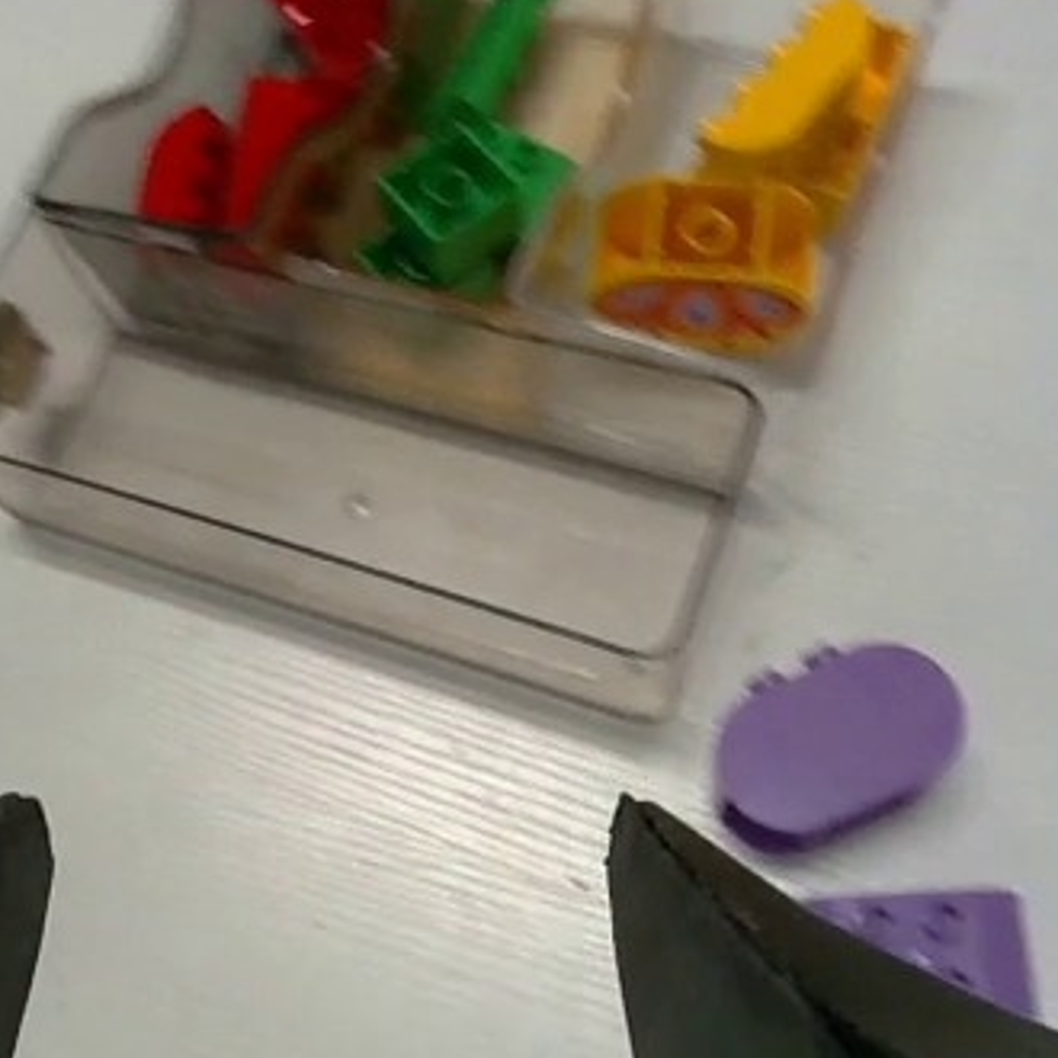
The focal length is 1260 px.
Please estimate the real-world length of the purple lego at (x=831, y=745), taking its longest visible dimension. 6.5 cm
